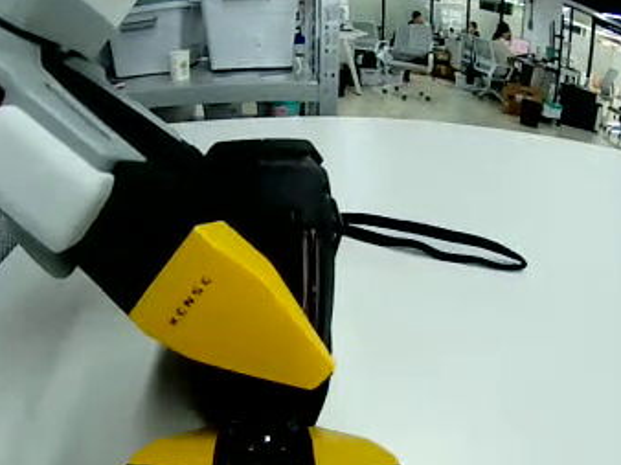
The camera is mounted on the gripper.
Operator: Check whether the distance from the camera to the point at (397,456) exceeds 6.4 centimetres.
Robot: yes
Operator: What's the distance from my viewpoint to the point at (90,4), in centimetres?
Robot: 9.4 centimetres
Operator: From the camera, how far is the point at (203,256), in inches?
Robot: 2.8 inches
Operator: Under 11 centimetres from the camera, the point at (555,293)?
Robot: no
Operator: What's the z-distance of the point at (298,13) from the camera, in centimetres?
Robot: 101.5 centimetres
